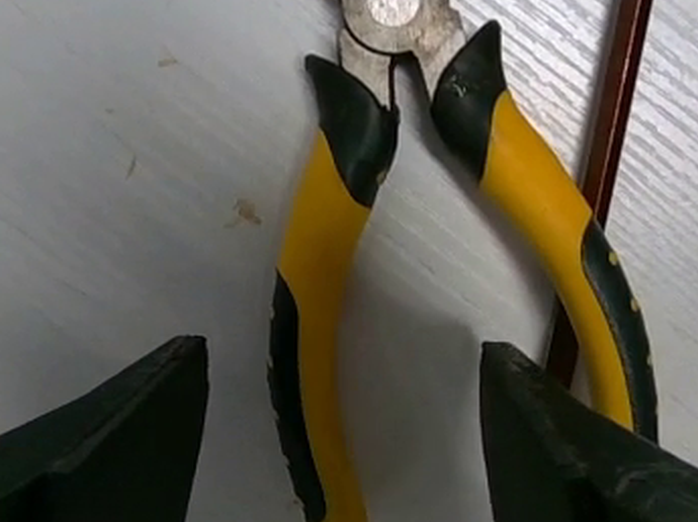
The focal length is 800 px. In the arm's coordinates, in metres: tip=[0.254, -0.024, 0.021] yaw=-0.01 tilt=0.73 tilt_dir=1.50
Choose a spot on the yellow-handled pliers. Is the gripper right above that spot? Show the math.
Yellow-handled pliers: at (318, 241)
Going straight down, the gripper lands at: (338, 353)
Error right in the picture ≈ -0.003 m
Error up in the picture ≈ 0.022 m
Picture right, in the arm's axes = (cos(yaw), sin(yaw)) = (cos(-0.01), sin(-0.01)) = (1.000, -0.010)
Picture up, in the arm's axes = (-sin(yaw), cos(yaw)) = (0.010, 1.000)
Move = error right · picture right + error up · picture up = -0.003 · (1.000, -0.010) + 0.022 · (0.010, 1.000) = (-0.003, 0.022) m
New position = tip + move = (0.254, -0.024) + (-0.003, 0.022) = (0.251, -0.002) m
Distance to move = √((-0.003)² + 0.022²) = 0.022 m
Lined up (within 0.02 m)? 0.022 ≥ 0.02, so no
